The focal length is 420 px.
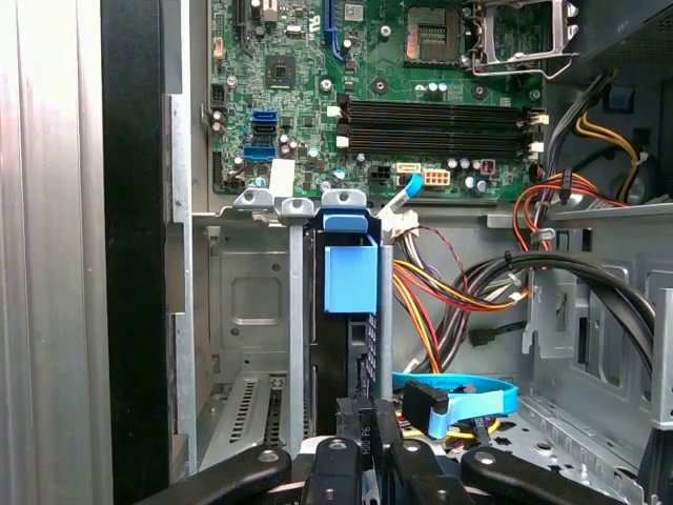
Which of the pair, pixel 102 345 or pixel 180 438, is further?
pixel 102 345

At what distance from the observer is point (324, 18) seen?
29.8 cm

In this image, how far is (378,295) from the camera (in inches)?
6.84

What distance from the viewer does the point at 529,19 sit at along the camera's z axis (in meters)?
0.312

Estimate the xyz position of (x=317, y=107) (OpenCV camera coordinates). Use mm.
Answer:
(-14, -109, 301)

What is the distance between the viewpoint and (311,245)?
0.168m

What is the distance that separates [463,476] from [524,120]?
0.915 ft

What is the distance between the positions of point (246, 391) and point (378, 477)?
17.5 centimetres

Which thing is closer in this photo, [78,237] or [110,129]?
[110,129]

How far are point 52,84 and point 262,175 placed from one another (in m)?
0.168

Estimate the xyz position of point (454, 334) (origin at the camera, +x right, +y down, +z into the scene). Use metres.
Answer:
(0.077, 0.049, 0.271)

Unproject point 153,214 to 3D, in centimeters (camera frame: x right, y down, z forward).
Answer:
(-6.2, -1.5, 14.1)

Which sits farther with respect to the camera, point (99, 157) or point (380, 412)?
point (99, 157)

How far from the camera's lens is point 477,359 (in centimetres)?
34.0

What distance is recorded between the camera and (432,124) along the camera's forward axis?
1.001 feet

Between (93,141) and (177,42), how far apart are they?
7.97 inches

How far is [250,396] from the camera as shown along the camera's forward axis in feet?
0.904

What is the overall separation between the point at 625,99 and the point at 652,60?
0.049 m

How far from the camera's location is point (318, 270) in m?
0.169

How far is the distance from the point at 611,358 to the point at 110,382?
0.331m

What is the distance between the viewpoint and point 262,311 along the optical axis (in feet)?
1.050
